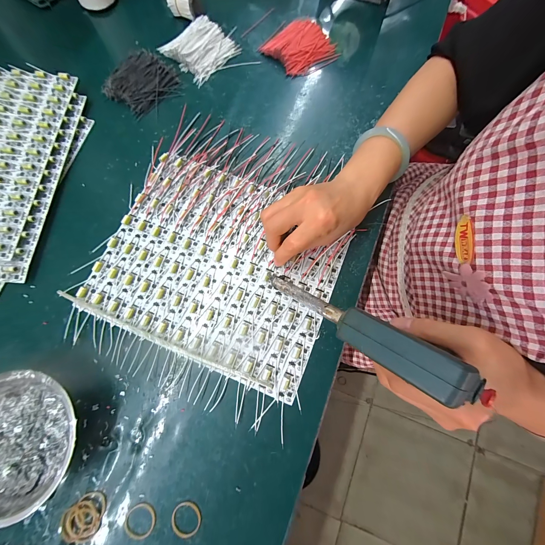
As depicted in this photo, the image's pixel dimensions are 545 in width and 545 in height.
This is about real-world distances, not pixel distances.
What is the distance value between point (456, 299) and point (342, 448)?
933 millimetres

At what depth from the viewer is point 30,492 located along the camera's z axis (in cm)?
22.8

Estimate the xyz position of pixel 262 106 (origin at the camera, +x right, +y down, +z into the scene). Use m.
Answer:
(-0.015, -0.259, 0.364)

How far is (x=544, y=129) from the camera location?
15.4 cm

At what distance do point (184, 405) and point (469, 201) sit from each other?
34.3 cm

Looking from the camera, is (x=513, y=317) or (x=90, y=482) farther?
(x=90, y=482)

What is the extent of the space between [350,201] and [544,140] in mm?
133

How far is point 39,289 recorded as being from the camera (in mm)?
291

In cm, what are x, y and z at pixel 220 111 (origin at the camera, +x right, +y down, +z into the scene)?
(-8.1, -24.9, 36.0)

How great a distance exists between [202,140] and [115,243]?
0.627 ft

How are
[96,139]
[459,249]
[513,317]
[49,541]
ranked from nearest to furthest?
1. [513,317]
2. [459,249]
3. [49,541]
4. [96,139]

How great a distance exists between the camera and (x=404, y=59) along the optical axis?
37.2 centimetres

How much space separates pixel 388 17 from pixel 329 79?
169mm

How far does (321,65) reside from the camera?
375 mm

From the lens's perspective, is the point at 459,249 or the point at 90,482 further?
the point at 90,482

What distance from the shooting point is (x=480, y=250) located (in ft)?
0.63

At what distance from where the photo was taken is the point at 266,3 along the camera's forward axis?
412mm

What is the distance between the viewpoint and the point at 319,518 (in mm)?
809

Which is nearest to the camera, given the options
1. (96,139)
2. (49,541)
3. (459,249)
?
(459,249)

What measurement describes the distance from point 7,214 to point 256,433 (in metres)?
0.40

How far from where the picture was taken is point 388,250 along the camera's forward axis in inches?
13.89

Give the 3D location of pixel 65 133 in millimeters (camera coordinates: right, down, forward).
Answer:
(-297, -200, 335)

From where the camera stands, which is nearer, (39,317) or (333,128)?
(39,317)
